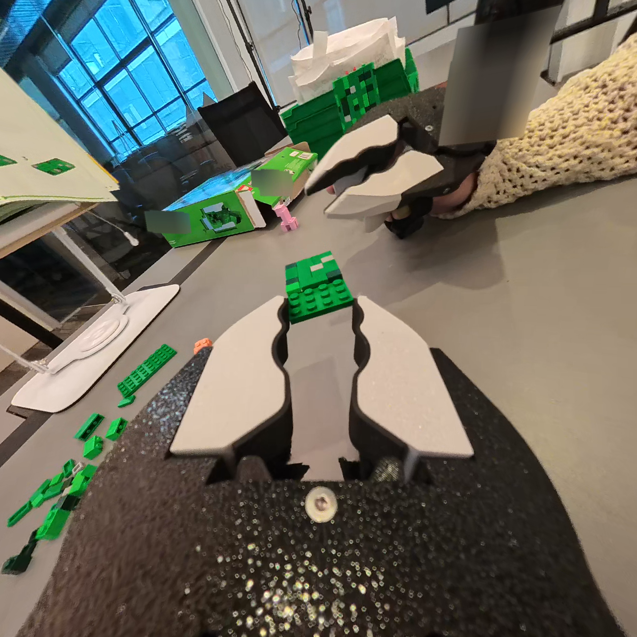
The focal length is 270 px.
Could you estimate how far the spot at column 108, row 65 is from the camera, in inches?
151.8 in

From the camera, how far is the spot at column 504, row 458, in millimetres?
61 mm

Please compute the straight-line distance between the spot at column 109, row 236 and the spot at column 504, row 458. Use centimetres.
363.6 cm

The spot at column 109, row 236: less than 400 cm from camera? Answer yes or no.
yes

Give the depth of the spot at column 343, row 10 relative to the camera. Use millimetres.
2969 mm

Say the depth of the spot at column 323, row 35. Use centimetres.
49.1 cm

